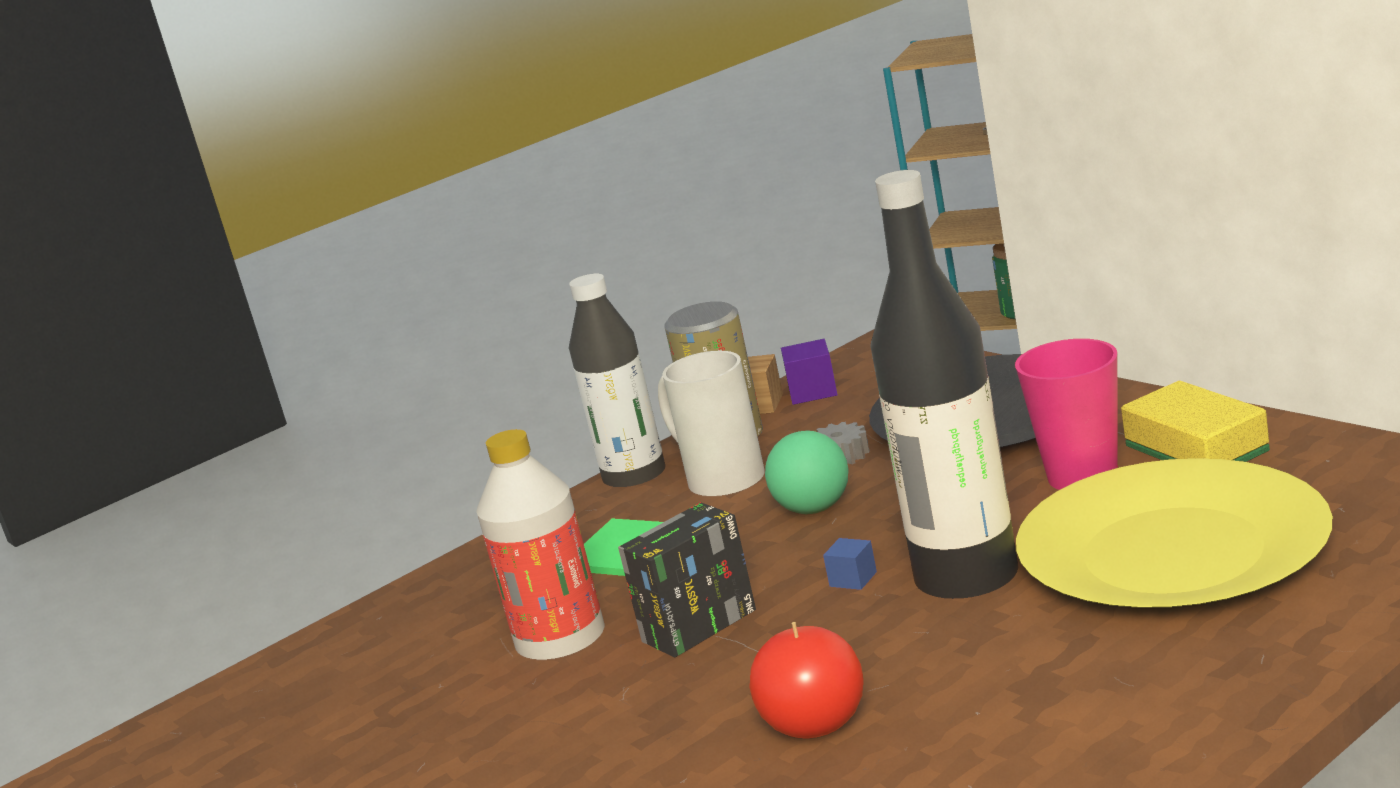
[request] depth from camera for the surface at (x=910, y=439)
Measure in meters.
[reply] 1.22
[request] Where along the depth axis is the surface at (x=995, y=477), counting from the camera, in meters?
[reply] 1.24
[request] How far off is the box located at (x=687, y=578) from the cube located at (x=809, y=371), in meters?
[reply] 0.42
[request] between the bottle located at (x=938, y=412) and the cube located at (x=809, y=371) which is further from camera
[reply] cube
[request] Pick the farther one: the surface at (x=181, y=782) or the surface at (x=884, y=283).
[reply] surface at (x=884, y=283)
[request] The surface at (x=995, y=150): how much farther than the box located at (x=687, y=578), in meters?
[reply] 0.60
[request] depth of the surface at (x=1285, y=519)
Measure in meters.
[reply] 1.25
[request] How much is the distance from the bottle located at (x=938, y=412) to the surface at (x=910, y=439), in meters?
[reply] 0.03
